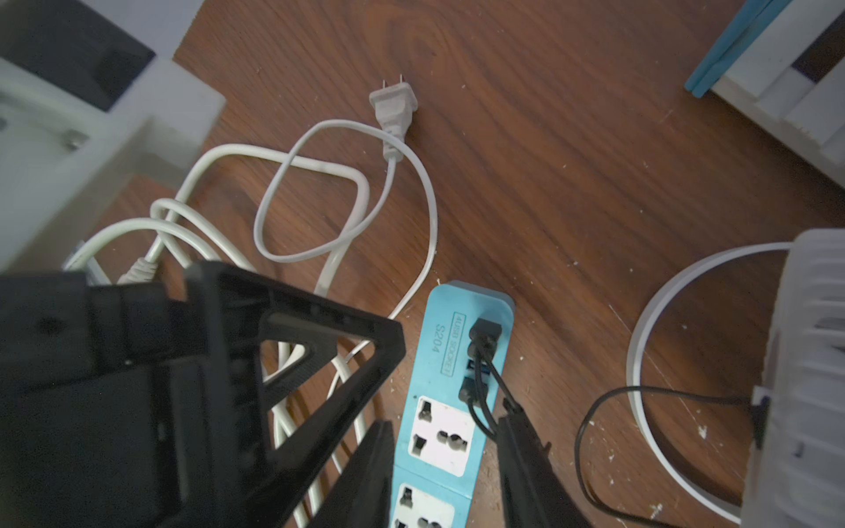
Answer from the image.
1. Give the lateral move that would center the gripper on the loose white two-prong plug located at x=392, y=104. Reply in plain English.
Roughly 2.8 cm to the left.
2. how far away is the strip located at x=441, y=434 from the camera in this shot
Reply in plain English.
Roughly 16.8 cm from the viewpoint.
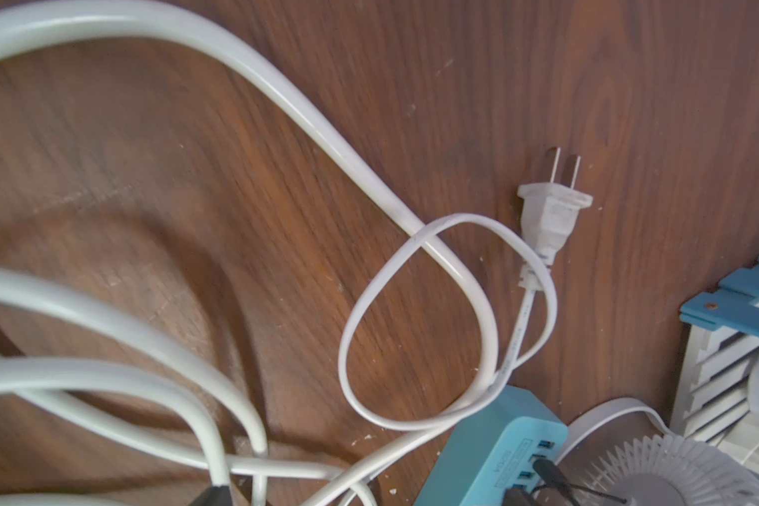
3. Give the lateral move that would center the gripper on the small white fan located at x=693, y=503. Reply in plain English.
Roughly 20.1 cm to the right.
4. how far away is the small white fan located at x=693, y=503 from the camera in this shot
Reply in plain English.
Roughly 20.3 cm from the viewpoint.
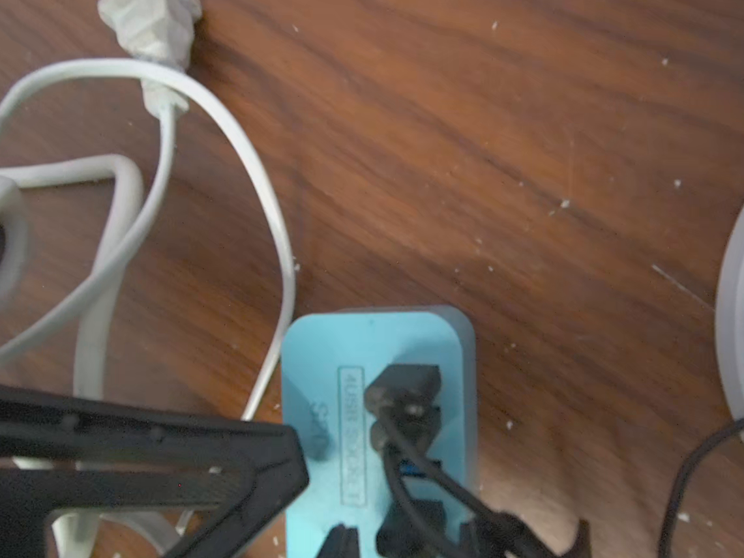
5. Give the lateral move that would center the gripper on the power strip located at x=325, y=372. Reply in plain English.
Roughly 1.9 cm to the left.
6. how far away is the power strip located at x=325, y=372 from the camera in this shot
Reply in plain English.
Roughly 10.8 cm from the viewpoint.
